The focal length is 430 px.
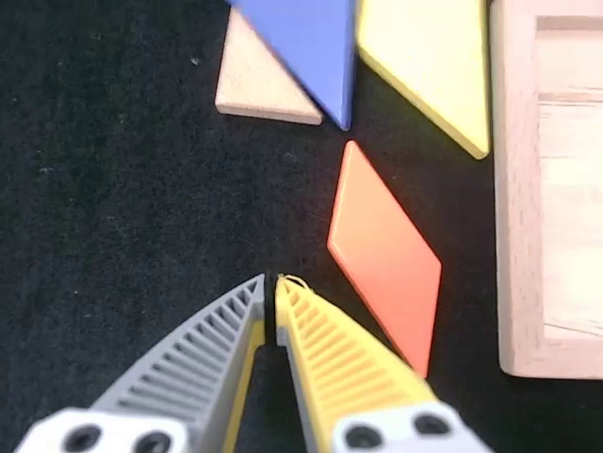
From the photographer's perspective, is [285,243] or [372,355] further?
[285,243]

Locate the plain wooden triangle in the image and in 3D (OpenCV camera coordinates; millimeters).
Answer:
[255,90], at (-12, -43, 140)

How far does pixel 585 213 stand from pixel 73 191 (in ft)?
0.546

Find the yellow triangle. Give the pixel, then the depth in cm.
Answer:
[429, 57], 14.3 cm

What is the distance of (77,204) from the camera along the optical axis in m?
0.144

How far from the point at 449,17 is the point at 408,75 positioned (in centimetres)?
2.5

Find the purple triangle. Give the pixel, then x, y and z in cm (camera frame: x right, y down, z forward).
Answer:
(311,48), at (0.6, -5.6, 14.0)

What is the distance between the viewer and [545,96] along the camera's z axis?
141 millimetres

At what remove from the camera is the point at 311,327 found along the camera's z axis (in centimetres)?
10.7

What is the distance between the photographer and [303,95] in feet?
0.461

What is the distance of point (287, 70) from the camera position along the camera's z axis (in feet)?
0.463

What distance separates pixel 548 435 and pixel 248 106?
139 mm

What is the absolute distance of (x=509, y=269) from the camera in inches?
5.18

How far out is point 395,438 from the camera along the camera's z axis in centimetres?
7.0

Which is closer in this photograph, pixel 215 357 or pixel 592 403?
pixel 215 357

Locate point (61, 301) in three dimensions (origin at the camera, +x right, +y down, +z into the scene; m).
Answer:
(-0.075, 0.026, 0.141)

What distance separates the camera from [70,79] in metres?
0.149

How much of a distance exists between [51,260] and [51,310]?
0.053 feet

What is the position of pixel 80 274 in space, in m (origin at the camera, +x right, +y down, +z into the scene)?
(-0.069, 0.017, 0.142)

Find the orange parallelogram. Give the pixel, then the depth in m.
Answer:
(386,256), 0.132 m
